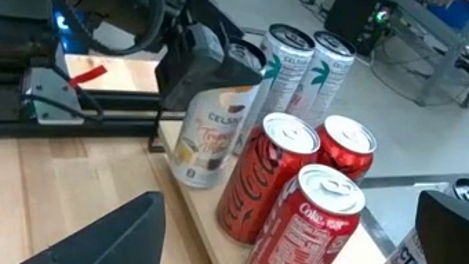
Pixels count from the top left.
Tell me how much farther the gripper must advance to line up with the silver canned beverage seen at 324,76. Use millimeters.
406 mm

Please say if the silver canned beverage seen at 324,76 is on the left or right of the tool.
Right

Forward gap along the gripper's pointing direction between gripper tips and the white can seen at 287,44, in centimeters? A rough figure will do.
37 cm

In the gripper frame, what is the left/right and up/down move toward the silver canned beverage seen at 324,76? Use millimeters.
63 mm to the right, then 61 mm down

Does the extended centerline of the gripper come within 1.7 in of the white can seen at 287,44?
Yes

